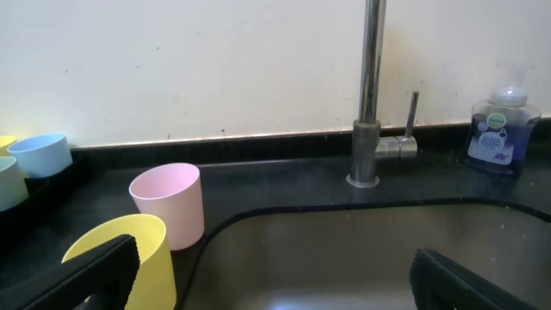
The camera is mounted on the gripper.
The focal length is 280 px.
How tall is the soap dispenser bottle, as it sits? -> around 0.112 meters
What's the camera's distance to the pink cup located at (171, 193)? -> around 0.345 meters
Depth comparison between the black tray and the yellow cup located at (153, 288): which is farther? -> the black tray
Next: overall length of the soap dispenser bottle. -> around 0.123 meters
